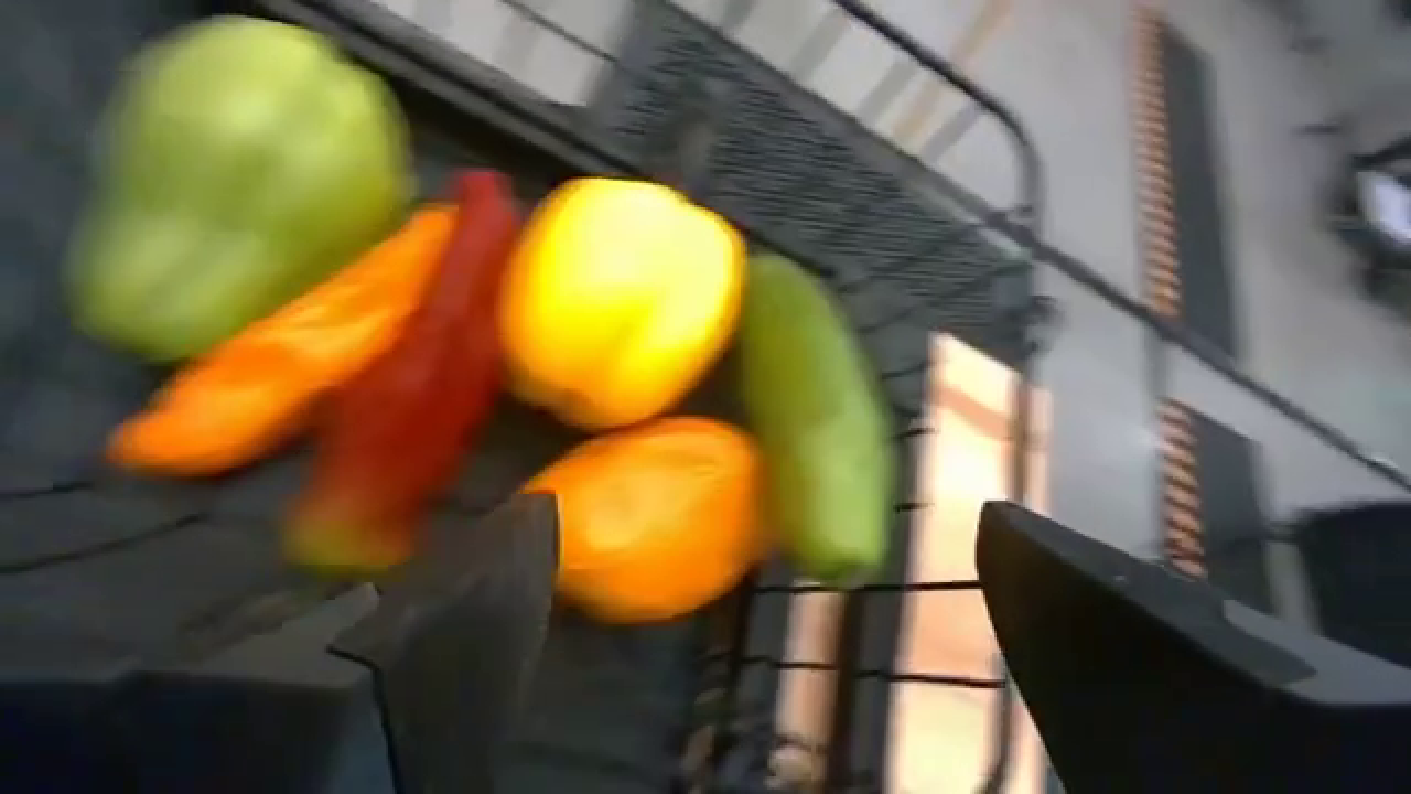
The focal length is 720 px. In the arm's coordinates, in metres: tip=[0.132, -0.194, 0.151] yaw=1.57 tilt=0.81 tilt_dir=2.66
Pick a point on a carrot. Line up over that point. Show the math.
Carrot: at (278, 362)
Where the gripper would land: (574, 583)
Gap right in the picture: about -0.085 m
Gap up in the picture: about 0.057 m
Picture right, in the arm's axes = (cos(yaw), sin(yaw)) = (cos(1.57), sin(1.57)) = (0.001, 1.000)
Picture up, in the arm's axes = (-sin(yaw), cos(yaw)) = (-1.000, 0.001)
Move = gap right * picture right + gap up * picture up = -0.085 * (0.001, 1.000) + 0.057 * (-1.000, 0.001) = (-0.057, -0.085) m
New position = tip + move = (0.132, -0.194) + (-0.057, -0.085) = (0.075, -0.279) m
Length of the move = sqrt((-0.057)^2 + (-0.085)^2) = 0.102 m
Already lined up (within 0.02 m)? 0.102 >= 0.02, so no
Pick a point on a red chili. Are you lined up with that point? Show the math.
Red chili: at (419, 362)
Where the gripper would land: (574, 583)
Gap right in the picture: about -0.049 m
Gap up in the picture: about 0.058 m
Picture right, in the arm's axes = (cos(yaw), sin(yaw)) = (cos(1.57), sin(1.57)) = (0.001, 1.000)
Picture up, in the arm's axes = (-sin(yaw), cos(yaw)) = (-1.000, 0.001)
Move = gap right * picture right + gap up * picture up = -0.049 * (0.001, 1.000) + 0.058 * (-1.000, 0.001) = (-0.058, -0.049) m
New position = tip + move = (0.132, -0.194) + (-0.058, -0.049) = (0.074, -0.243) m
Length of the move = sqrt((-0.058)^2 + (-0.049)^2) = 0.076 m
Lined up (within 0.02 m)? 0.076 >= 0.02, so no
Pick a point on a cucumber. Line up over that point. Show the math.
Cucumber: at (816, 431)
Where the gripper would land: (574, 583)
Gap right in the picture: about 0.060 m
Gap up in the picture: about 0.044 m
Picture right, in the arm's axes = (cos(yaw), sin(yaw)) = (cos(1.57), sin(1.57)) = (0.001, 1.000)
Picture up, in the arm's axes = (-sin(yaw), cos(yaw)) = (-1.000, 0.001)
Move = gap right * picture right + gap up * picture up = 0.060 * (0.001, 1.000) + 0.044 * (-1.000, 0.001) = (-0.044, 0.060) m
New position = tip + move = (0.132, -0.194) + (-0.044, 0.060) = (0.088, -0.134) m
Length of the move = sqrt((-0.044)^2 + 0.060^2) = 0.074 m
Already lined up (within 0.02 m)? 0.074 >= 0.02, so no
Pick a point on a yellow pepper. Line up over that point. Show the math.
Yellow pepper: at (618, 298)
Where the gripper would land: (574, 583)
Gap right in the picture: about 0.003 m
Gap up in the picture: about 0.082 m
Picture right, in the arm's axes = (cos(yaw), sin(yaw)) = (cos(1.57), sin(1.57)) = (0.001, 1.000)
Picture up, in the arm's axes = (-sin(yaw), cos(yaw)) = (-1.000, 0.001)
Move = gap right * picture right + gap up * picture up = 0.003 * (0.001, 1.000) + 0.082 * (-1.000, 0.001) = (-0.082, 0.003) m
New position = tip + move = (0.132, -0.194) + (-0.082, 0.003) = (0.050, -0.191) m
Length of the move = sqrt((-0.082)^2 + 0.003^2) = 0.082 m
Already lined up (within 0.02 m)? 0.082 >= 0.02, so no
